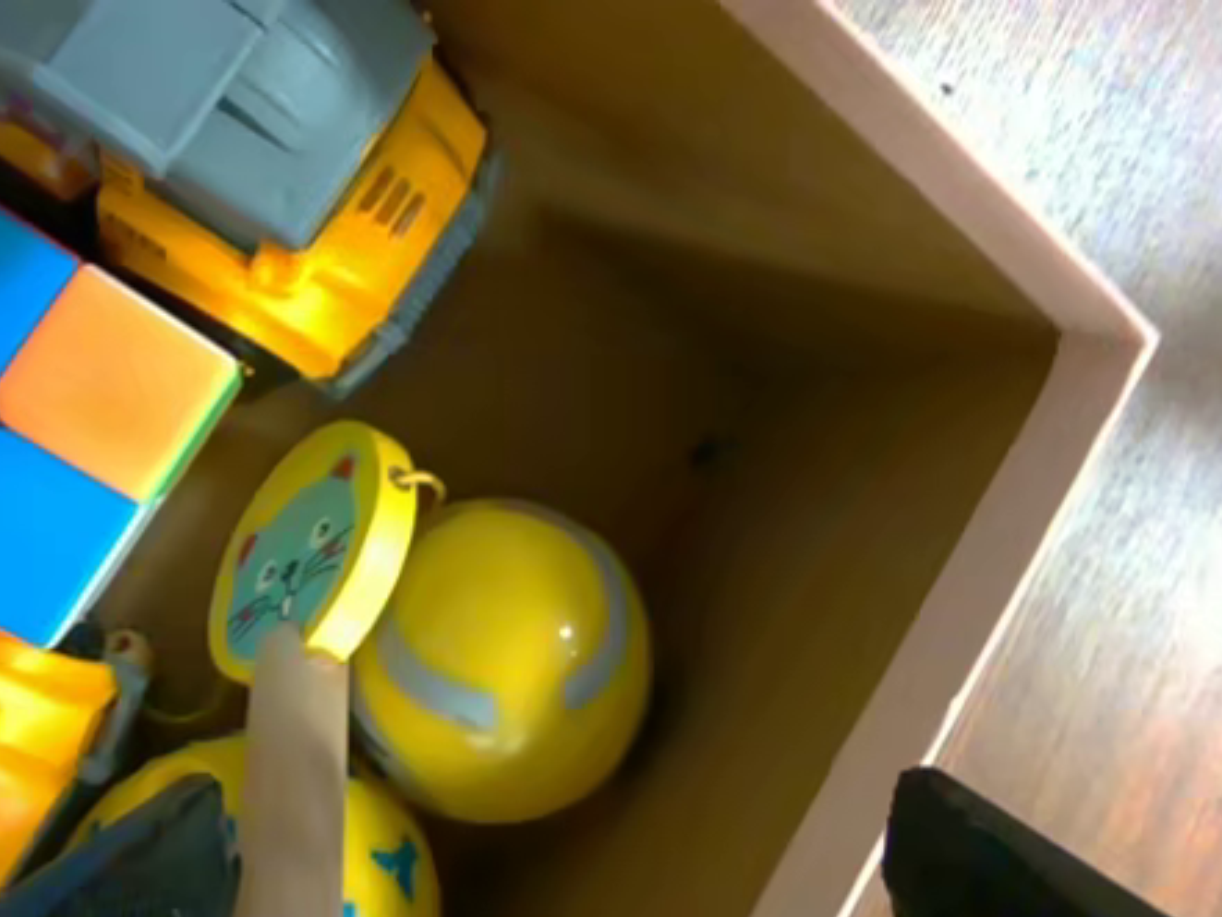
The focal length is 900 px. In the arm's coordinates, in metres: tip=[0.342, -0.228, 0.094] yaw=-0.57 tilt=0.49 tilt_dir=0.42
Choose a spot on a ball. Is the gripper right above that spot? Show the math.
Ball: pixel (500, 677)
Going straight down, the gripper lands at: (476, 701)
Offset right in the image: about 0.004 m
Offset up in the image: about 0.004 m
Image right, in the arm's axes = (cos(yaw), sin(yaw)) = (cos(-0.57), sin(-0.57)) = (0.842, -0.540)
Image up, in the arm's axes = (-sin(yaw), cos(yaw)) = (0.540, 0.842)
Move = offset right * image right + offset up * image up = 0.004 * (0.842, -0.540) + 0.004 * (0.540, 0.842) = (0.006, 0.001) m
Target = tip + move = (0.342, -0.228) + (0.006, 0.001) = (0.348, -0.227) m
Length of the move = sqrt(0.006^2 + 0.001^2) = 0.006 m
Lined up (within 0.02 m)? 0.006 < 0.02, so yes
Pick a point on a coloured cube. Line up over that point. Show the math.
Coloured cube: pixel (117, 386)
Going straight down, the gripper lands at: (476, 701)
Offset right in the image: about -0.051 m
Offset up in the image: about 0.047 m
Image right, in the arm's axes = (cos(yaw), sin(yaw)) = (cos(-0.57), sin(-0.57)) = (0.842, -0.540)
Image up, in the arm's axes = (-sin(yaw), cos(yaw)) = (0.540, 0.842)
Move = offset right * image right + offset up * image up = -0.051 * (0.842, -0.540) + 0.047 * (0.540, 0.842) = (-0.018, 0.067) m
Target = tip + move = (0.342, -0.228) + (-0.018, 0.067) = (0.324, -0.161) m
Length of the move = sqrt((-0.018)^2 + 0.067^2) = 0.069 m
Already lined up (within 0.02 m)? 0.069 >= 0.02, so no
